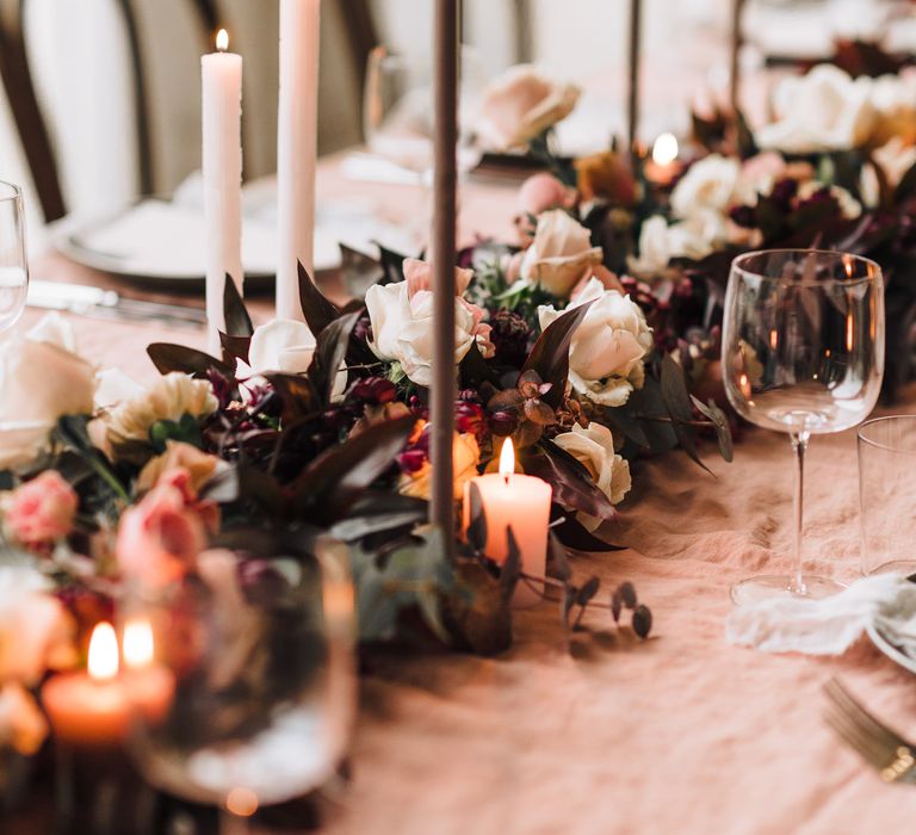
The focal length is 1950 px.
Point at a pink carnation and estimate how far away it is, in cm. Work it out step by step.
Position in the image: (42, 511)
Endpoints: (19, 542), (65, 481)
Size in pixels = √((65 − 19)² + (542 − 481)²) = 76 px
Physical size ≈ 3.6 cm
Depth = focal length × physical size / size in pixels = 1950 × 3.6 / 76 = 92.4 cm
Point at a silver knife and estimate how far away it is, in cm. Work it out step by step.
Position in the image: (110, 304)
Endpoints: (29, 292), (205, 319)
Size in pixels = √((205 − 29)² + (319 − 292)²) = 178 px
Physical size ≈ 14.1 cm
Depth = focal length × physical size / size in pixels = 1950 × 14.1 / 178 = 154.5 cm
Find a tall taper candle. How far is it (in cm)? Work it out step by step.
Position in the image: (222, 177)
Endpoints: (217, 353), (222, 29)
Size in pixels = √((222 − 217)² + (353 − 29)²) = 324 px
Physical size ≈ 20.2 cm
Depth = focal length × physical size / size in pixels = 1950 × 20.2 / 324 = 121.6 cm
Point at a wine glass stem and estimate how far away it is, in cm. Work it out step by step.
Position in the image: (798, 512)
Endpoints: (796, 593), (800, 432)
Size in pixels = √((800 − 796)² + (593 − 432)²) = 161 px
Physical size ≈ 9.1 cm
Depth = focal length × physical size / size in pixels = 1950 × 9.1 / 161 = 110.2 cm
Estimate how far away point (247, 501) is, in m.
0.994
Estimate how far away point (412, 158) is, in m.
1.767
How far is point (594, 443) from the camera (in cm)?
113.4
